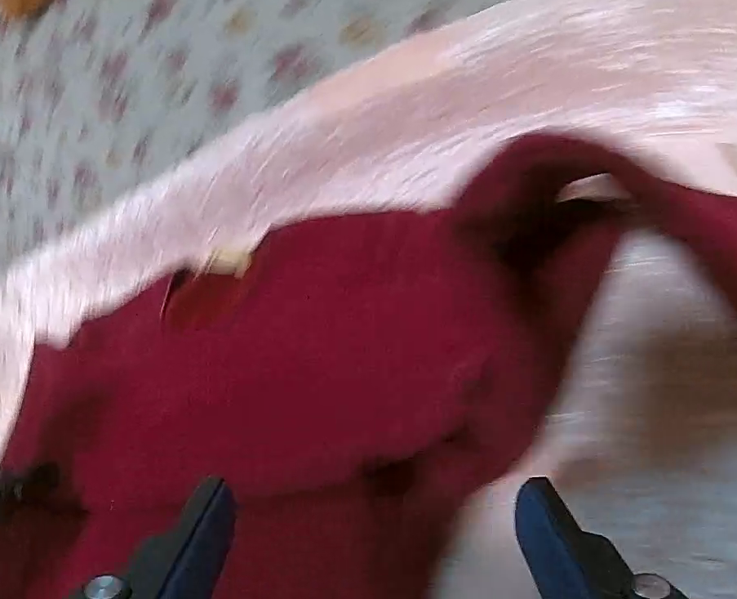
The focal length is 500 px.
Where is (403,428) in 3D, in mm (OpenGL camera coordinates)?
(12, -43, -166)

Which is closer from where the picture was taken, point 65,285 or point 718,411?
point 718,411

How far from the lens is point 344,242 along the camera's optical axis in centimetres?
29.7

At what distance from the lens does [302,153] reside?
0.322 m

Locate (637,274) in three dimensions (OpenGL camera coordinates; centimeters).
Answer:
(11.2, 1.3, -18.8)

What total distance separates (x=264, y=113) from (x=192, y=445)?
0.803ft

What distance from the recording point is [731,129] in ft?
0.738

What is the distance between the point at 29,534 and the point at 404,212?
0.313 metres

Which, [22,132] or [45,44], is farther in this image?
[22,132]

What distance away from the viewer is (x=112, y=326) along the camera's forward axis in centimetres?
38.5

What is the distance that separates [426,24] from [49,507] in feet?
1.272

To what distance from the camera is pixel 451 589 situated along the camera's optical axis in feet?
0.438

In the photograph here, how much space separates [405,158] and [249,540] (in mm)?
235

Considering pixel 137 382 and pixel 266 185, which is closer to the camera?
pixel 137 382

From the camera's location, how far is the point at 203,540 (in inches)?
3.49

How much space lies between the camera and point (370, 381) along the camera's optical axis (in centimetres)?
18.9

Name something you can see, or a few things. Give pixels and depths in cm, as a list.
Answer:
- pink cover [730,514]: 11.2 cm
- garment [322,367]: 20.7 cm

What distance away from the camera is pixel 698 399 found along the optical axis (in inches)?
5.60
